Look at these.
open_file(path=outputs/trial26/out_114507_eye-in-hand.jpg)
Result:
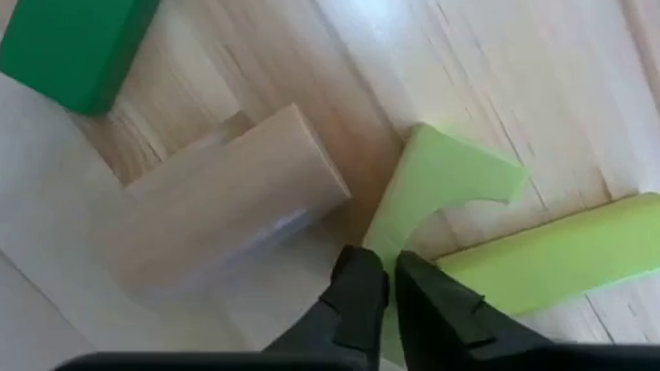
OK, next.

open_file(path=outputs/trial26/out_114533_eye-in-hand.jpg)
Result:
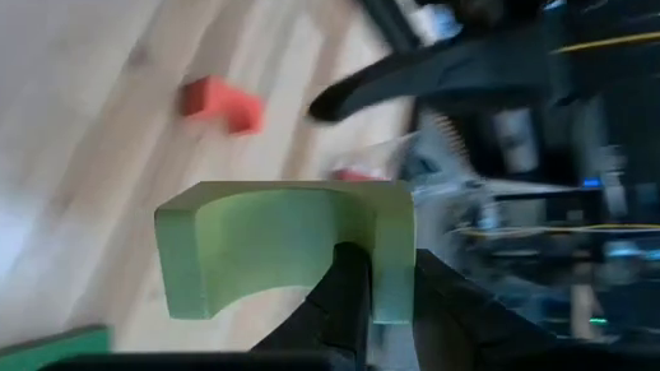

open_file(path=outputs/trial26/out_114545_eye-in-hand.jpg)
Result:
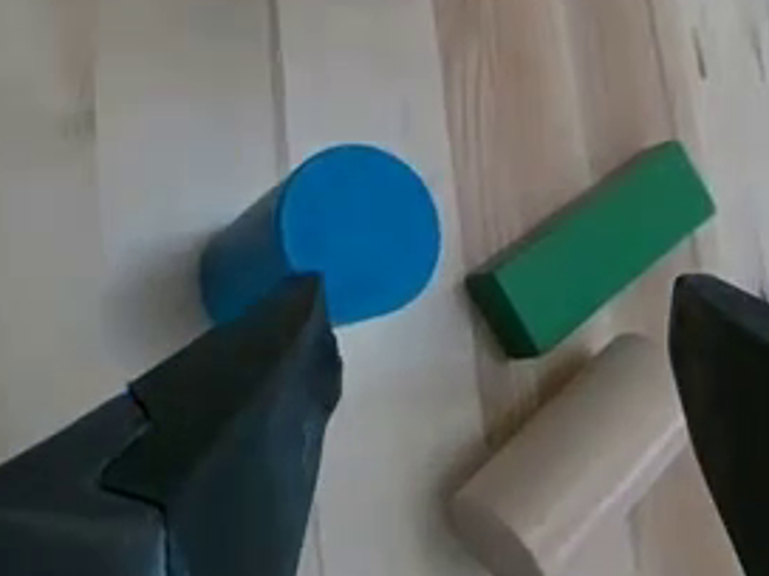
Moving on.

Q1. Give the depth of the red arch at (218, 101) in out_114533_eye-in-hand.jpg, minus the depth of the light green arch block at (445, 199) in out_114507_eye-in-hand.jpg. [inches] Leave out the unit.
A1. 9.0

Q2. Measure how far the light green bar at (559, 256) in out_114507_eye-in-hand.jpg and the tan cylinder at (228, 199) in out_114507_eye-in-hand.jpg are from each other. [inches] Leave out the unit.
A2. 3.7

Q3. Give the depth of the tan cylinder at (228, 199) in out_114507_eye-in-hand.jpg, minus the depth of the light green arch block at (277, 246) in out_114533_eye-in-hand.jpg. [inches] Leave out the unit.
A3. -0.9

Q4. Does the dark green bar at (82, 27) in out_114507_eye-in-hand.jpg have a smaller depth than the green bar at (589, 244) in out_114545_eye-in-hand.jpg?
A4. Yes

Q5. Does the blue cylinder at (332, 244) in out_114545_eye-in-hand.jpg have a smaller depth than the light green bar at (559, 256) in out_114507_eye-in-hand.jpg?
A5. No

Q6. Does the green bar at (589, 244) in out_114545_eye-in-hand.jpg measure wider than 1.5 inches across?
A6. No

